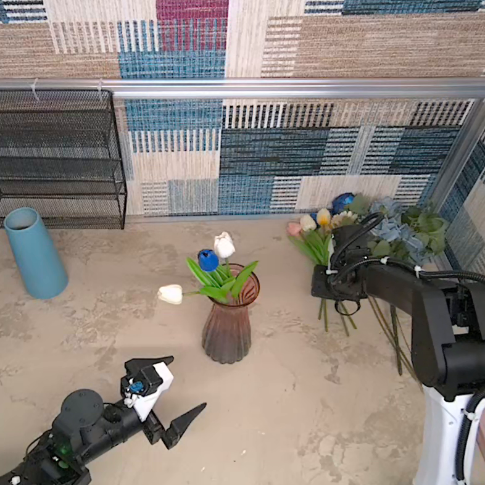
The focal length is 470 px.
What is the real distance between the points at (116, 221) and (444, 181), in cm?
82.6
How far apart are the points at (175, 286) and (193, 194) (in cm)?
49.1
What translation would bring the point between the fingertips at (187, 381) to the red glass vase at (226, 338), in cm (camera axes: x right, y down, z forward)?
8.4, -3.1, 25.0
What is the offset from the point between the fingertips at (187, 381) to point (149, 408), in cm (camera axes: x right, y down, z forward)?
-5.6, 1.8, -9.2
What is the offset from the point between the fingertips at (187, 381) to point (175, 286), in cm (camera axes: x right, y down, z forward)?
-2.1, -15.8, 1.1
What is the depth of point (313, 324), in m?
1.034
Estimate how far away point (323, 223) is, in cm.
117.4
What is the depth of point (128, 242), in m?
1.188
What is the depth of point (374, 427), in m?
0.887
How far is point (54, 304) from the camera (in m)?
1.069
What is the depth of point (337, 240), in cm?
91.1
